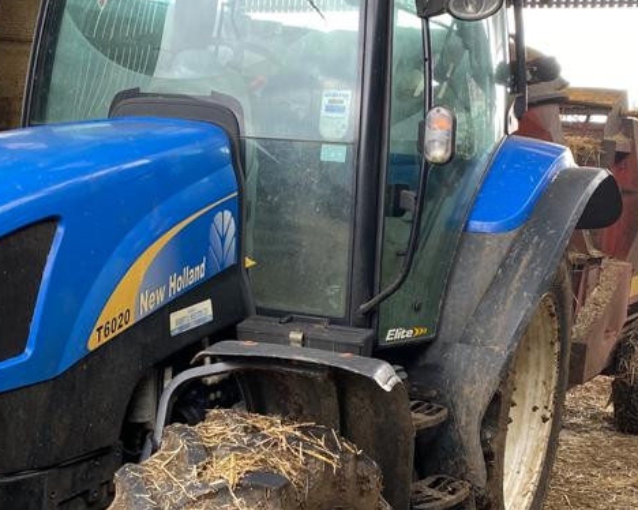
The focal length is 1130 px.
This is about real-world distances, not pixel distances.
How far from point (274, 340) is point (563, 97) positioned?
2606 millimetres

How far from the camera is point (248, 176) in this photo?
3426mm

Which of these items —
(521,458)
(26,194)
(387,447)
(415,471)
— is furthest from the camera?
(521,458)

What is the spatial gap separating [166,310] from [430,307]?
3.84ft

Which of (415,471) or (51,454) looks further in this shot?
(415,471)

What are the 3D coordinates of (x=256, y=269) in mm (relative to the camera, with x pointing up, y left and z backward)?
(-44, 190, -3451)

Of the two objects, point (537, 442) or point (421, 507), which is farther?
point (537, 442)

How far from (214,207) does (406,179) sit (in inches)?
27.5

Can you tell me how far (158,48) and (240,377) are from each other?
1084 mm

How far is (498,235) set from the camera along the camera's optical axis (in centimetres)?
406

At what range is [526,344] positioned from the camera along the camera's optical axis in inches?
181

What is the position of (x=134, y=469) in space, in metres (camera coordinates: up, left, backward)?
(-0.49, 0.42, -2.52)

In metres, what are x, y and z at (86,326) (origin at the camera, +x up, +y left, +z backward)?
(-0.17, 0.57, -2.73)

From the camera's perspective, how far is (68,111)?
145 inches

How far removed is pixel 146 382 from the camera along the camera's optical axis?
3067mm

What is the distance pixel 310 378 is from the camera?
10.1 ft

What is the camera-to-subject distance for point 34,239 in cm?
261

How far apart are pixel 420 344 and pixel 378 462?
749 mm

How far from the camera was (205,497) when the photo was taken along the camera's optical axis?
8.01 ft

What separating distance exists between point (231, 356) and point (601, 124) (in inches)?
204

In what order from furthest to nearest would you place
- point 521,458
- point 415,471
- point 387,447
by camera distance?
point 521,458 > point 415,471 > point 387,447

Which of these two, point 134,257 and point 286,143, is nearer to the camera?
point 134,257

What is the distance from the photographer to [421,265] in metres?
3.79
